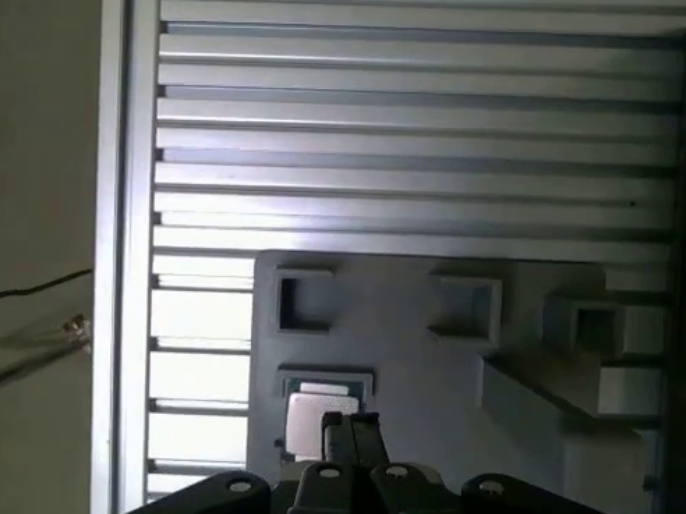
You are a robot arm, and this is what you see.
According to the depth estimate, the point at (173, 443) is 0.34 m from the camera.
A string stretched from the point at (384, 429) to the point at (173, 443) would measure 0.13 m.
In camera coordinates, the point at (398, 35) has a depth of 0.34 m.
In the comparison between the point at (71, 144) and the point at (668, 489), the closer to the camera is the point at (668, 489).
